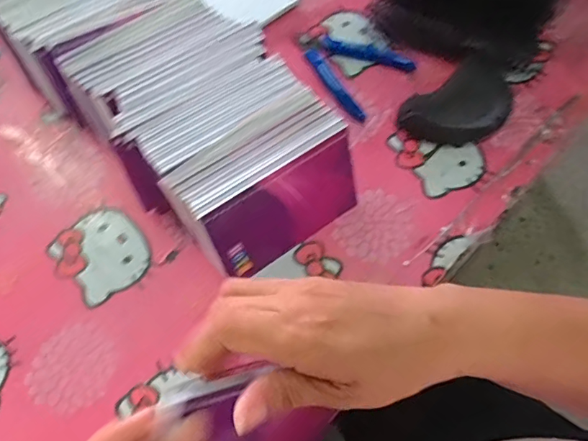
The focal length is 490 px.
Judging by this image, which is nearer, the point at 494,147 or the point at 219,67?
the point at 219,67

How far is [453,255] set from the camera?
0.41 metres

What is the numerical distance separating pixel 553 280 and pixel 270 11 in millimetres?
1151

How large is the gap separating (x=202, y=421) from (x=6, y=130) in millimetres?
358

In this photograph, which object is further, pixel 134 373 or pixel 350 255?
pixel 350 255

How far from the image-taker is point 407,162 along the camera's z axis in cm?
45.3

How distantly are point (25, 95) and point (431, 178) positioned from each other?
1.279 feet

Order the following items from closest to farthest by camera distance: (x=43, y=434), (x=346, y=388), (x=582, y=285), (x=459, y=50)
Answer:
(x=346, y=388) < (x=43, y=434) < (x=459, y=50) < (x=582, y=285)

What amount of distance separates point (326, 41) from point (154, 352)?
1.111 ft

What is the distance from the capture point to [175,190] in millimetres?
345

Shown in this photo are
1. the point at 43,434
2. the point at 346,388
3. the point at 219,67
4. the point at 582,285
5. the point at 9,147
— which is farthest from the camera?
the point at 582,285

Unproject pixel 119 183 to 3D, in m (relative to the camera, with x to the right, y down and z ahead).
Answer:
(-0.154, -0.033, 0.425)

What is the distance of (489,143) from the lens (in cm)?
46.2

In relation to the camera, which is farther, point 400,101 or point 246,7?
point 246,7

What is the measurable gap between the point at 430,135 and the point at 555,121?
4.66 inches

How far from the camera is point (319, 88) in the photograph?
483 millimetres

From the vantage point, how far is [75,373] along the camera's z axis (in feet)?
1.16

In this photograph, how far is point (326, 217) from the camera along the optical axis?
40.9cm

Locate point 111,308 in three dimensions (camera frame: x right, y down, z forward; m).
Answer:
(-0.146, 0.070, 0.379)

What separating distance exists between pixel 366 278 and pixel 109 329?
0.681ft

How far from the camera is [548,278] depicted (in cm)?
134.6

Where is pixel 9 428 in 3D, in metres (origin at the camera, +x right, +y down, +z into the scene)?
(-0.206, 0.150, 0.334)

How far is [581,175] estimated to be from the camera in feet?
4.38
